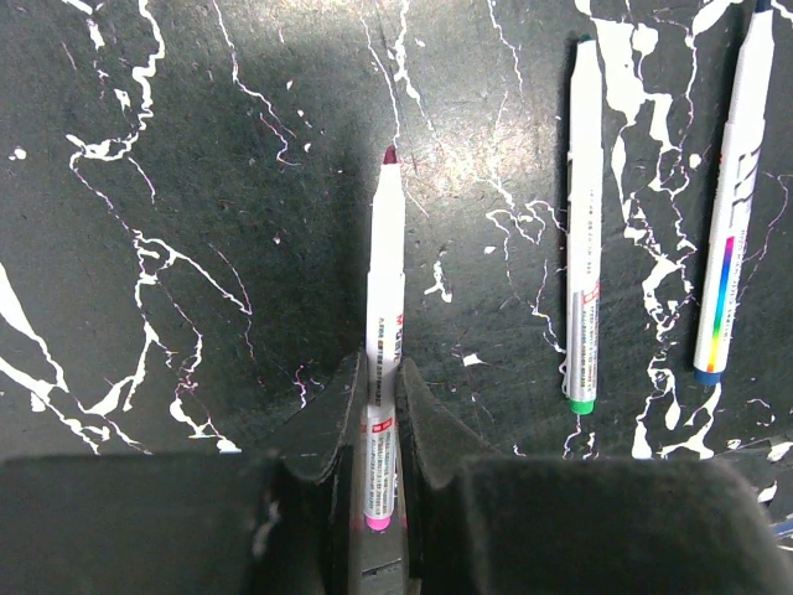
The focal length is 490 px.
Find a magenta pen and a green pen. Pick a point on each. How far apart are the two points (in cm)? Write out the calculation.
Magenta pen: at (385, 273), depth: about 12.8 cm
Green pen: at (582, 223), depth: about 15.1 cm
Difference across the image: about 6.3 cm
Depth difference = 15.1 - 12.8 = 2.3 cm
Total distance = sqrt(difference across the image^2 + depth difference^2) = sqrt(6.3^2 + 2.3^2) = 6.7 cm
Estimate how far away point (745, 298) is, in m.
0.184
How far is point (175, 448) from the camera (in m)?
0.177
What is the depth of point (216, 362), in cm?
16.4
